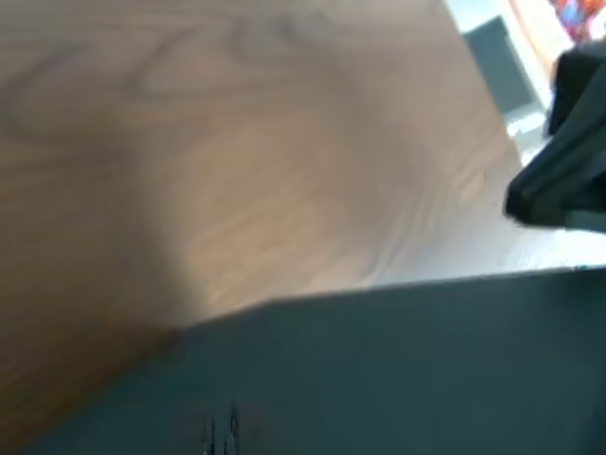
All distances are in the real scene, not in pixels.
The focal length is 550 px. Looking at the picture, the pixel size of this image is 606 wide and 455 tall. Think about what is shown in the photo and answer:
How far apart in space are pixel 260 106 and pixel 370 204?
0.538ft

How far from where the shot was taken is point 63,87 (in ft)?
1.155

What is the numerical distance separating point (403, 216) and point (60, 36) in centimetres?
40.2

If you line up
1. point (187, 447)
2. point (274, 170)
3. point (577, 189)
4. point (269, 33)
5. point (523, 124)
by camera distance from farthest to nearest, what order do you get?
point (523, 124) → point (269, 33) → point (274, 170) → point (577, 189) → point (187, 447)

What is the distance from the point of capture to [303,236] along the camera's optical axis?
19.38 inches

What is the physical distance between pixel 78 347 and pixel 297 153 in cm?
28.3

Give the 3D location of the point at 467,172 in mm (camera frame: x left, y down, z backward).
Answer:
(-217, -74, -788)

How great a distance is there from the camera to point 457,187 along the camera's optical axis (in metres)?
0.751

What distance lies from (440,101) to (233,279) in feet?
1.616

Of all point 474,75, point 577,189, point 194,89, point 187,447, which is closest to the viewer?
point 187,447

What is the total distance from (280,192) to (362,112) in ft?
0.624

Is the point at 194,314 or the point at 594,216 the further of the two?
the point at 194,314

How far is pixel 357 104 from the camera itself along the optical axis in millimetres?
629

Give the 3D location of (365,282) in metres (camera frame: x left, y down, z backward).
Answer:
(-0.057, 0.053, -0.542)

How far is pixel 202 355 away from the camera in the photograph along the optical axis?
1.032ft

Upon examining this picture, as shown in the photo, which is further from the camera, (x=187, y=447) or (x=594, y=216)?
(x=594, y=216)

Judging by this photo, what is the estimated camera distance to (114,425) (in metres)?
0.259

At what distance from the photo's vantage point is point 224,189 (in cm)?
43.7

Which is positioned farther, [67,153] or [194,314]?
[194,314]

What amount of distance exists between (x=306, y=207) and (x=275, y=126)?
80 mm

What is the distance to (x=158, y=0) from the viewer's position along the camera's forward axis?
44.4cm

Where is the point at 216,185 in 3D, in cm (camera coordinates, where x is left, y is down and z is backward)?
(6.9, -3.3, -43.2)

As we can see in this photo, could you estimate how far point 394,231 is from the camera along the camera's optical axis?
23.94 inches
